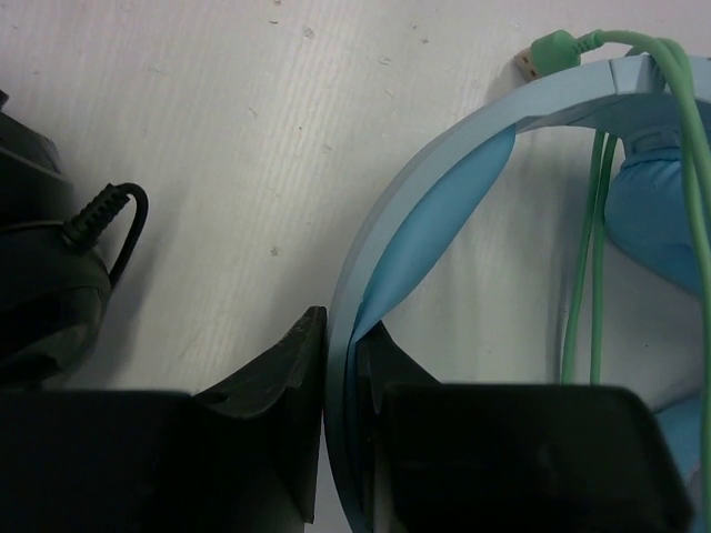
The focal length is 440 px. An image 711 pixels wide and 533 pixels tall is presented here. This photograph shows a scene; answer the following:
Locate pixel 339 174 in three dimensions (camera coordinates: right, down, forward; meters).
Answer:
(-0.008, -0.038, 0.171)

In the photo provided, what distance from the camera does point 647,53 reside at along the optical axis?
0.104 meters

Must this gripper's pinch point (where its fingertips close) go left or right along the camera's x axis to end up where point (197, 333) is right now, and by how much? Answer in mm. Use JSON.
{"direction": "left", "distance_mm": 56}

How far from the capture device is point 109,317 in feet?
0.529

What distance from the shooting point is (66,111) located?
158 millimetres

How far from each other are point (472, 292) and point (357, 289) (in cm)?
8.3

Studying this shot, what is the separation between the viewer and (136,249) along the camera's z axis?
6.37 inches

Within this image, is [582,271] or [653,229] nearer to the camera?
[653,229]

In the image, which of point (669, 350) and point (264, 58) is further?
point (669, 350)

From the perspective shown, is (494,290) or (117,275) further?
(494,290)

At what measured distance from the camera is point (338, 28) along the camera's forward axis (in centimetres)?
16.9

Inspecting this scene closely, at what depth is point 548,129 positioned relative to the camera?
0.181 m

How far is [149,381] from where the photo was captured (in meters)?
0.164

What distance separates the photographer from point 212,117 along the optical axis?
16.4 centimetres

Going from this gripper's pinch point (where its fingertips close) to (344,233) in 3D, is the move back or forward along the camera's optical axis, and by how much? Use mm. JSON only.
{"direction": "forward", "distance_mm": 22}

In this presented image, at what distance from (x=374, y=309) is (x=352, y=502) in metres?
0.054

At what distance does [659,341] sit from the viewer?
7.46 inches

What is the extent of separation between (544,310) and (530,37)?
114 mm

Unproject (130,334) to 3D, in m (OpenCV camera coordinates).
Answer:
(-0.086, 0.024, 0.162)

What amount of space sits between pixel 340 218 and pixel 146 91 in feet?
0.285

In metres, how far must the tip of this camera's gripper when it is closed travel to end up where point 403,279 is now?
0.041

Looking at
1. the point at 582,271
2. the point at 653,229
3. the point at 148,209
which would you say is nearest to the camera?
the point at 653,229

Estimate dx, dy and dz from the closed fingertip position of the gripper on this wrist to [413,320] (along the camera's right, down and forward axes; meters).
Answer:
(0.028, 0.003, 0.026)

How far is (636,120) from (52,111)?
7.63 inches

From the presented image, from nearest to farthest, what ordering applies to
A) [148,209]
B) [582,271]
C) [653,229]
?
[653,229] → [148,209] → [582,271]

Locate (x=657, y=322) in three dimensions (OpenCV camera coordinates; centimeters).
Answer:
(13.1, 2.2, 18.9)

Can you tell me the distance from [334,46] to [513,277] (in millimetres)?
118
